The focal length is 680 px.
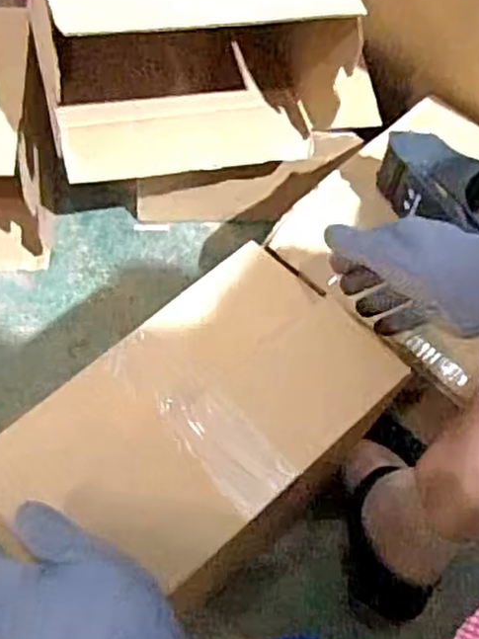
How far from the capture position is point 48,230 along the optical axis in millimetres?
801

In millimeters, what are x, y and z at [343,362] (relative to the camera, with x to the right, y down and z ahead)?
(67, 30, 457)

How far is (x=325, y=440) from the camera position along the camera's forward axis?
0.426 m

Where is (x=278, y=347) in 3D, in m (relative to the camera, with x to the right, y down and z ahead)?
(0.024, 0.020, 0.459)

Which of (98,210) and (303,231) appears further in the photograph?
(98,210)

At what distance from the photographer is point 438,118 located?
76.2 centimetres

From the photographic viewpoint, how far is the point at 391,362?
45.9 centimetres

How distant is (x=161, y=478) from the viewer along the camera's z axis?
406mm

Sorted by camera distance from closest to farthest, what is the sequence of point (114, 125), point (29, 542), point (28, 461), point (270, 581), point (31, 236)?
1. point (29, 542)
2. point (28, 461)
3. point (270, 581)
4. point (114, 125)
5. point (31, 236)

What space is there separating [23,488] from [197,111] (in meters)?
0.468

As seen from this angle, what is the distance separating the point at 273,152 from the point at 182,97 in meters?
0.117

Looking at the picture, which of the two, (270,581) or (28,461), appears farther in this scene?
(270,581)

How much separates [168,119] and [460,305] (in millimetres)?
405

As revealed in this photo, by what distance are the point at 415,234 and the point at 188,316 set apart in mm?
153

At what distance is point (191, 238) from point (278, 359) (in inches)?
15.93

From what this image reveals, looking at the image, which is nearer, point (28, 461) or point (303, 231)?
point (28, 461)

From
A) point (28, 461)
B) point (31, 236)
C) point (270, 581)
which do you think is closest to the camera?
point (28, 461)

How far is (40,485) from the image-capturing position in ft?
1.287

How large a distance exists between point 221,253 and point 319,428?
1.430 ft

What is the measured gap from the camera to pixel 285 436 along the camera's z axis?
425 millimetres

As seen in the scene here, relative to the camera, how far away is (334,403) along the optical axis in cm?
44.1

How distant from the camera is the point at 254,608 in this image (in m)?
0.607

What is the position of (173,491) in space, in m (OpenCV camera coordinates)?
(-0.041, 0.104, 0.404)
